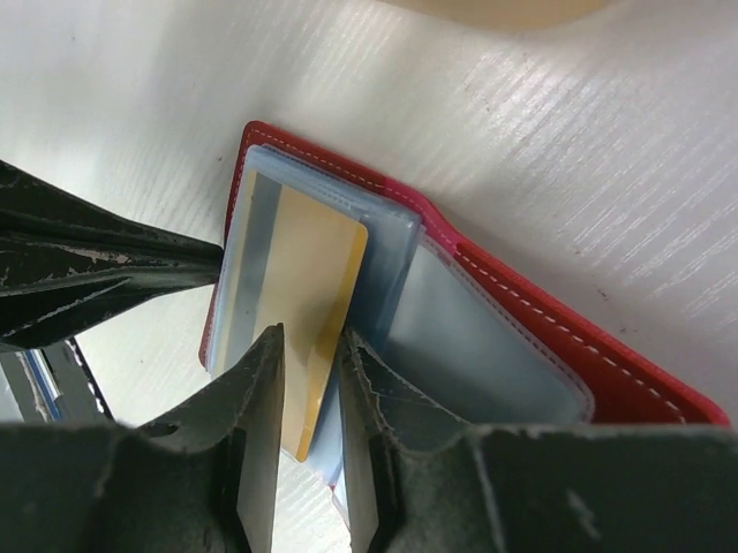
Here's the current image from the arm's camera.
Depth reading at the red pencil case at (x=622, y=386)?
0.109 metres.
